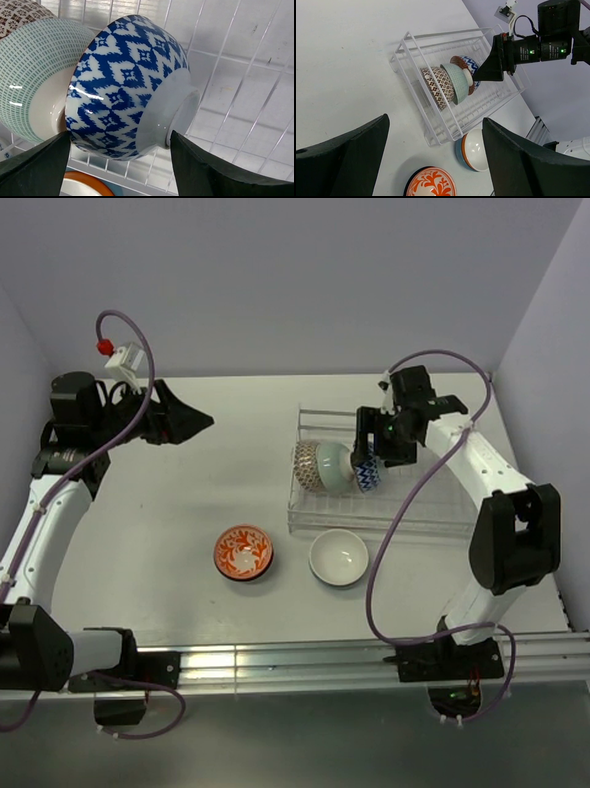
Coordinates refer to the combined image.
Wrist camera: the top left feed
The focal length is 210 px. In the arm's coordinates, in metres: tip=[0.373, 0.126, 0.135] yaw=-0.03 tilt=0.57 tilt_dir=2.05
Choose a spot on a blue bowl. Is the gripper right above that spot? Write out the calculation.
Blue bowl: pixel (128, 85)
Where the gripper would land: (119, 137)
Offset right in the picture ≈ 0.013 m
Offset up in the picture ≈ 0.043 m
Picture right, in the arm's axes = (cos(yaw), sin(yaw)) = (cos(-0.03), sin(-0.03)) = (1.000, -0.030)
Picture up, in the arm's axes = (-sin(yaw), cos(yaw)) = (0.030, 1.000)
Move = offset right × picture right + offset up × picture up = 0.013 × (1.000, -0.030) + 0.043 × (0.030, 1.000) = (0.014, 0.043) m
Target = tip + move = (0.373, 0.126) + (0.014, 0.043) = (0.387, 0.169) m
Distance to move = √(0.014² + 0.043²) = 0.045 m
Lined up (within 0.02 m)? 0.045 ≥ 0.02, so no
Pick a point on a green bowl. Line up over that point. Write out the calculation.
Green bowl: pixel (32, 85)
Where the gripper would land: (119, 137)
Offset right in the picture ≈ -0.053 m
Offset up in the picture ≈ 0.037 m
Picture right, in the arm's axes = (cos(yaw), sin(yaw)) = (cos(-0.03), sin(-0.03)) = (1.000, -0.030)
Picture up, in the arm's axes = (-sin(yaw), cos(yaw)) = (0.030, 1.000)
Move = offset right × picture right + offset up × picture up = -0.053 × (1.000, -0.030) + 0.037 × (0.030, 1.000) = (-0.052, 0.039) m
Target = tip + move = (0.373, 0.126) + (-0.052, 0.039) = (0.321, 0.165) m
Distance to move = √((-0.052)² + 0.039²) = 0.065 m
Lined up before the move (within 0.02 m)? 0.065 ≥ 0.02, so no
